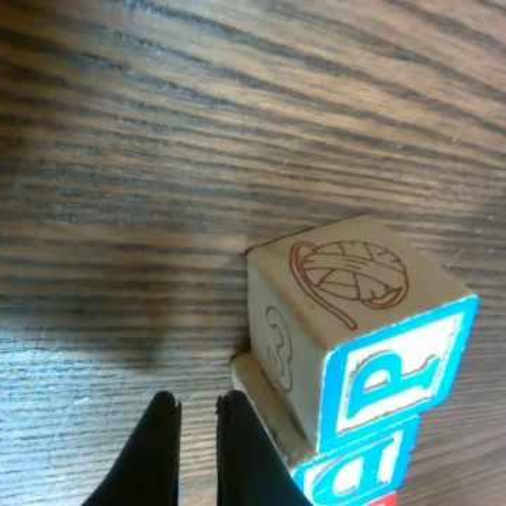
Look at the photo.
Q: To spot the shell drawing near the end of an edge-to-edge sweep of the photo, should the sweep begin at the left or right edge?
A: Left.
Q: Suppose a robot drags the shell drawing a little to the right. Relative to the image, is that away from the centre or toward the centre?
A: Away from the centre.
